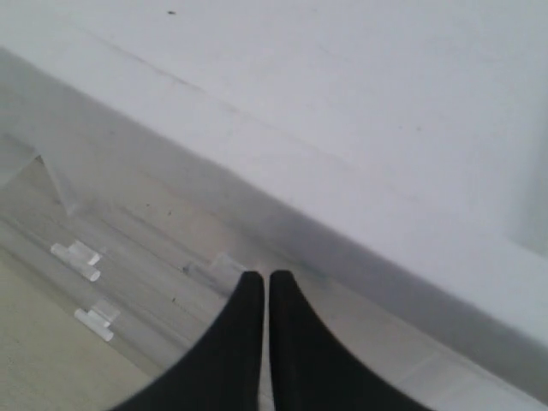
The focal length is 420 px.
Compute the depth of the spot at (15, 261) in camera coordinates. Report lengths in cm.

31.7 cm

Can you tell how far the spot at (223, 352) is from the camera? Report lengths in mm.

76 mm

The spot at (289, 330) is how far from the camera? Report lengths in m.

0.084 m

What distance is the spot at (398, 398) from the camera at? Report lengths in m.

0.061 m

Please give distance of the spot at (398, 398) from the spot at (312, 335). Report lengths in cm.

2.4 cm

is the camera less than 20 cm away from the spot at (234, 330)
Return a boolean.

True

